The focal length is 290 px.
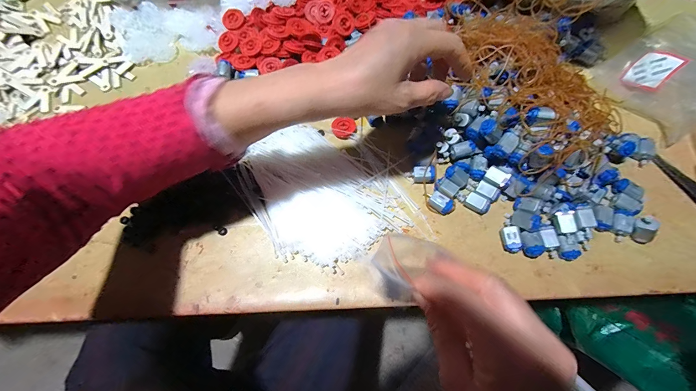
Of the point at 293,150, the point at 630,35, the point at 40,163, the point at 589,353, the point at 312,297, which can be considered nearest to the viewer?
the point at 40,163

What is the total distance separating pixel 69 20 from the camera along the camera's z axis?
460mm

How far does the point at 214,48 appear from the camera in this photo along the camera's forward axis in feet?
1.438

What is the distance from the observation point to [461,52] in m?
0.249

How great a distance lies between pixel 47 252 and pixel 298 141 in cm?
25.3

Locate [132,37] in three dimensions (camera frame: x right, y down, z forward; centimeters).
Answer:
(-32.3, -23.7, 44.0)

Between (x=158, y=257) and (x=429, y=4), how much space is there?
0.520 m

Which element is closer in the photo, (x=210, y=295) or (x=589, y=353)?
(x=210, y=295)

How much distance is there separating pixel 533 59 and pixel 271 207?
34.9 centimetres

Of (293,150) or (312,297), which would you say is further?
(293,150)

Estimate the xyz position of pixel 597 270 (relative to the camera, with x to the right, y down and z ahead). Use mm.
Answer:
(276, 83, 325)

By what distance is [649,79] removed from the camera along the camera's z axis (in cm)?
38.3

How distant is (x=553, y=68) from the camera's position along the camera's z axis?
333 mm

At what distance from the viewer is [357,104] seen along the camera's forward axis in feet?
0.775

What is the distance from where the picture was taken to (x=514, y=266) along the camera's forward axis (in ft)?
1.084

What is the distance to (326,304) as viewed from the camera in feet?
1.054

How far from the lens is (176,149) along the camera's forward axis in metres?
0.224

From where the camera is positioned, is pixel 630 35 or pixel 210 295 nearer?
pixel 210 295

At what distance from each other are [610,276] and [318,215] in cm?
33.0

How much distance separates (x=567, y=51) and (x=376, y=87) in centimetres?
35.2

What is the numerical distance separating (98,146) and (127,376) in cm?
36.8

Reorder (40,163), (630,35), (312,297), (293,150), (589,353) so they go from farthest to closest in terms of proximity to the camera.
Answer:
(589,353), (630,35), (293,150), (312,297), (40,163)

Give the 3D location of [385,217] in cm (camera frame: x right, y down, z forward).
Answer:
(4.4, 2.6, 35.0)
